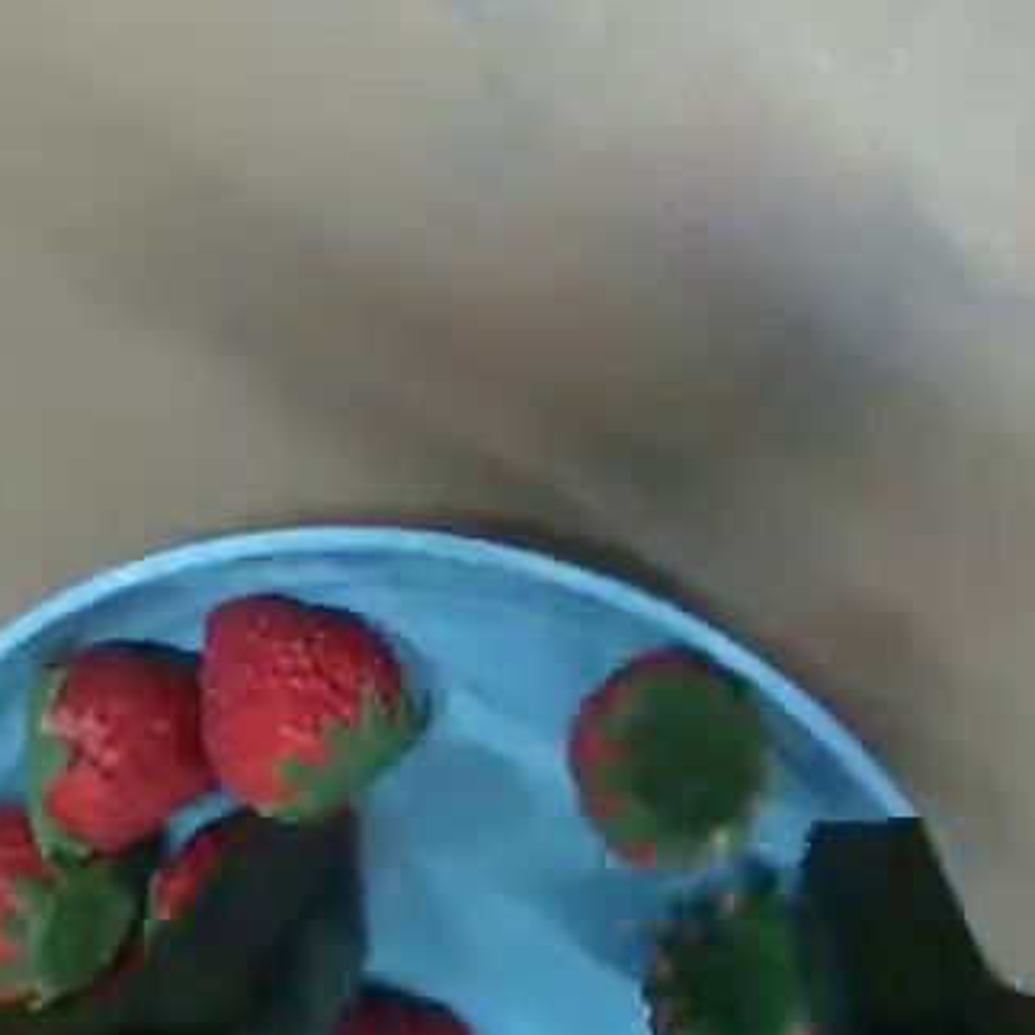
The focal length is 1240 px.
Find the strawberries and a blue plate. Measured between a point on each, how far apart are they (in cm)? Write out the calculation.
Strawberries: pixel (299, 703), depth ≈ 18.4 cm
Blue plate: pixel (514, 892), depth ≈ 21.6 cm
Offset across the image ≈ 4.8 cm
Depth offset = 21.6 − 18.4 = 3.2 cm
Straight-line distance = √(offset across the image² + depth offset²) = √(4.8² + 3.2²) = 5.8 cm
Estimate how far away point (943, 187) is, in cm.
18.8
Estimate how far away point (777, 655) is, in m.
0.208
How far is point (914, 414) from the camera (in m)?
0.197
